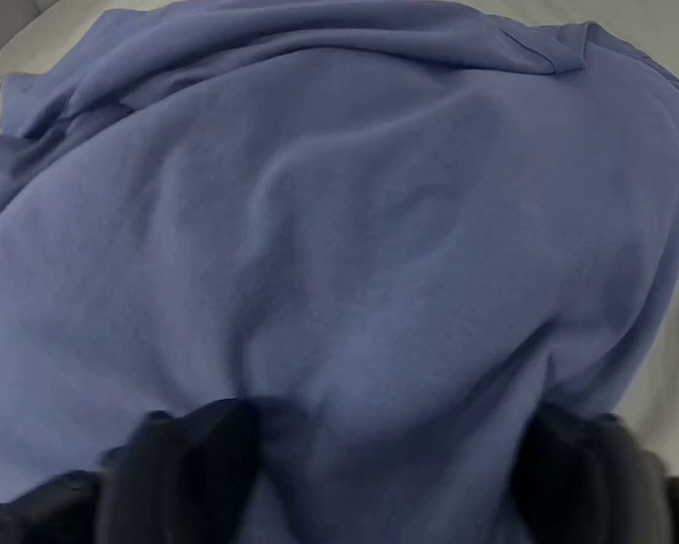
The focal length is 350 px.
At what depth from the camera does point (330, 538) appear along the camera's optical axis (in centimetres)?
11.5

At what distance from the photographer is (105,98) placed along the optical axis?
18.4 cm

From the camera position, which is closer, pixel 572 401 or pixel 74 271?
pixel 572 401

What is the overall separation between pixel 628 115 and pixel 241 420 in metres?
0.285

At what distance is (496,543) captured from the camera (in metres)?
0.107

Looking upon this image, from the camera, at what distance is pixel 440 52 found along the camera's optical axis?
0.563ft

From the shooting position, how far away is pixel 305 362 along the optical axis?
0.135 meters

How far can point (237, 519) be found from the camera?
0.112 meters

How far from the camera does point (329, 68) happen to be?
6.65 inches

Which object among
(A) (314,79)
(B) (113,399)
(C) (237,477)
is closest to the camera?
(C) (237,477)

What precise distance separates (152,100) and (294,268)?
0.145m

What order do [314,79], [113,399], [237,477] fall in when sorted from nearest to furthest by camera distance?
[237,477] < [113,399] < [314,79]

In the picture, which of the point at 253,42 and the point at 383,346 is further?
the point at 253,42

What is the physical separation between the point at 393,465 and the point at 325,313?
6.5 centimetres

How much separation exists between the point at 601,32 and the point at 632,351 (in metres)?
0.285

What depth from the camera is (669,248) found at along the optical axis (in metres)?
0.138

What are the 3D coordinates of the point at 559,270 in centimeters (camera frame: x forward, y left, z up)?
(12.7, -9.1, 0.0)

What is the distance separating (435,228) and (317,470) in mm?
108

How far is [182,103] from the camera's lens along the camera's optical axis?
0.165m

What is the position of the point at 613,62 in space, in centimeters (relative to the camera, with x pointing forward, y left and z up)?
(18.5, -21.3, 16.7)

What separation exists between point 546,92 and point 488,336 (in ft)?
0.513

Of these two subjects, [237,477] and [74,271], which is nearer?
[237,477]

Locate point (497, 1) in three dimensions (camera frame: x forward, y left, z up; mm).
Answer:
(195, -115, 207)
